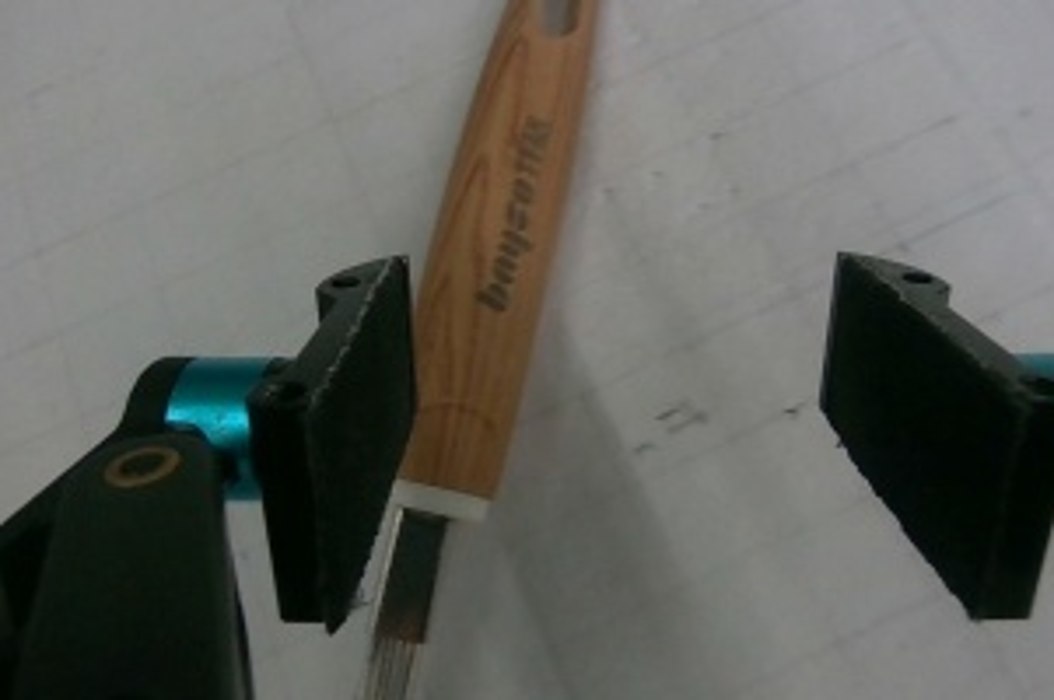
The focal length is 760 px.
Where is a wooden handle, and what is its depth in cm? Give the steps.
Position in the image: (495, 239)
Endpoints: (447, 199), (560, 224)
Size in pixels = √((560 − 447)² + (224 − 199)²) = 116 px
Actual size ≈ 2.1 cm
Depth = focal length × actual size / size in pixels = 760 × 2.1 / 116 = 13.8 cm
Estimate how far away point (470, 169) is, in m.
0.140
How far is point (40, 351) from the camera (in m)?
0.160
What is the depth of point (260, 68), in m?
0.173
